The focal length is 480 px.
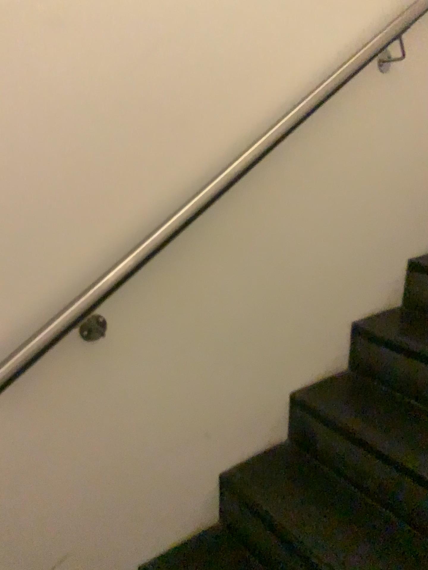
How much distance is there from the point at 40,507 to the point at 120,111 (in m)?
0.86

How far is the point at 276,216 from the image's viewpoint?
4.16 ft

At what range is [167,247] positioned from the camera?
3.54 ft

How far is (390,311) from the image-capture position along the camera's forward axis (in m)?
1.68

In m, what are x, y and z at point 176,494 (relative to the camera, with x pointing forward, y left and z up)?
(1.30, 0.10, -0.58)

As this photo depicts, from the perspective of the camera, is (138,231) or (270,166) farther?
(270,166)

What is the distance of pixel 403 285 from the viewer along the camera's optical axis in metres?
1.65

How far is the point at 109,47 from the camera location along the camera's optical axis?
89cm

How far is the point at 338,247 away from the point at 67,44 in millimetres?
947

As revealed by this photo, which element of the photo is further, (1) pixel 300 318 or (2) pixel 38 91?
(1) pixel 300 318

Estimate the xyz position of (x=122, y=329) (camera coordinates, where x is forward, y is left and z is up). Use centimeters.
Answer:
(106, 20, -11)

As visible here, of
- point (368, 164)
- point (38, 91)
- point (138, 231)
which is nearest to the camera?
point (38, 91)

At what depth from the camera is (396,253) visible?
1.65 m

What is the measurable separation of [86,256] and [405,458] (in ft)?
2.98

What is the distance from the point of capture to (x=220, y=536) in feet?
4.51

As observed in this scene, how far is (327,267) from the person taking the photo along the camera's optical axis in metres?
1.46

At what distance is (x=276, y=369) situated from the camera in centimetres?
143

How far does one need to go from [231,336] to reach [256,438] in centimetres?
38

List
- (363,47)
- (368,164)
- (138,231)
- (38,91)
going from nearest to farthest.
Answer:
(38,91), (138,231), (363,47), (368,164)

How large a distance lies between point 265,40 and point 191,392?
865 millimetres

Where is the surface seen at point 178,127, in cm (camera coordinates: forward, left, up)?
(102, 7, 32)

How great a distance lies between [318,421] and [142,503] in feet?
1.78

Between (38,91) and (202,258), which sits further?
(202,258)
